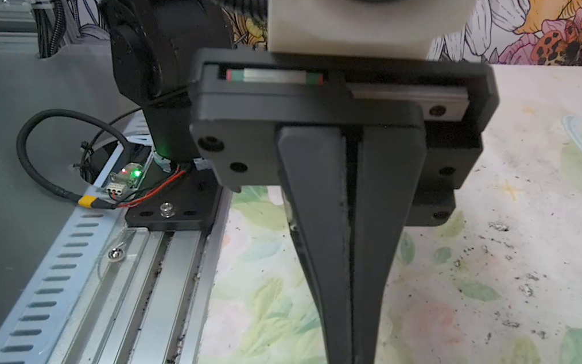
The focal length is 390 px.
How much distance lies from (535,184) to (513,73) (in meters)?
0.279

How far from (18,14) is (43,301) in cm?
64.1

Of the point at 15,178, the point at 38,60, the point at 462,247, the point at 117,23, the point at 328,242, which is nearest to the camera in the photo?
the point at 328,242

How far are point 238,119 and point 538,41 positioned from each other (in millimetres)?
707

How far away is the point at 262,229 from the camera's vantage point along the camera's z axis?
34.1 centimetres

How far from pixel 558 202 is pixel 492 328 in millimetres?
175

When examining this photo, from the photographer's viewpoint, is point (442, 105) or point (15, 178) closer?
point (442, 105)

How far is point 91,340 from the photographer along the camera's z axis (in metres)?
0.270

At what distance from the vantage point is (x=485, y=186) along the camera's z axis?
0.367m

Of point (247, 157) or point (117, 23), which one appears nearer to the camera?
point (247, 157)

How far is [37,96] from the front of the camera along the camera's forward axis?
0.545 meters

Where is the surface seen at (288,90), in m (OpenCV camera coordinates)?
(0.001, -0.025, 0.126)

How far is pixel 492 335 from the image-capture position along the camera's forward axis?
23.9 centimetres

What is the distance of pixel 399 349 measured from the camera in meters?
0.239

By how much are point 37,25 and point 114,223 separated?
0.421 meters

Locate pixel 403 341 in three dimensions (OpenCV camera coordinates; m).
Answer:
(0.077, 0.102, 0.243)

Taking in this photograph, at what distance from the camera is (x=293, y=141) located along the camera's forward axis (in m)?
0.119

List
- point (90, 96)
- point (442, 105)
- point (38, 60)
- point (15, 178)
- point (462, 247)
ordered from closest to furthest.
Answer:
point (442, 105) → point (462, 247) → point (15, 178) → point (90, 96) → point (38, 60)

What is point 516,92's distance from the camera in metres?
0.528

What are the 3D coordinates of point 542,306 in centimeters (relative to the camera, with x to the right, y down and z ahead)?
(18.9, 8.7, 25.2)

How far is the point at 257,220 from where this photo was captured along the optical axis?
35.0 cm

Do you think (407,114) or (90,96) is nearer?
(407,114)

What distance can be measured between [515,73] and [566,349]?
18.39 inches
